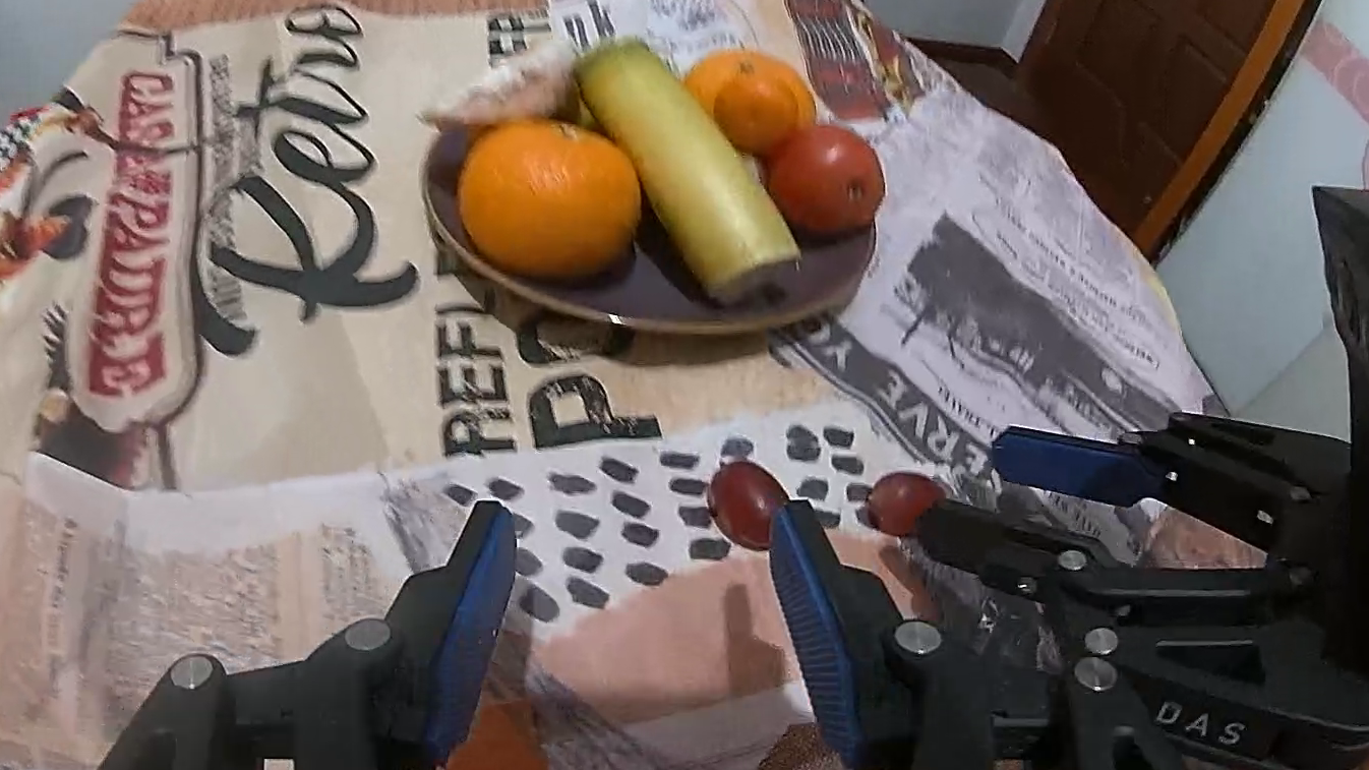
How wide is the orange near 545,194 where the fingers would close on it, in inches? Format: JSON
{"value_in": 2.4}
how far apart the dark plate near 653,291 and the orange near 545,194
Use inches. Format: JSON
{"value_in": 2.2}
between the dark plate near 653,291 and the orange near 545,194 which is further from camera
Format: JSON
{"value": "dark plate"}
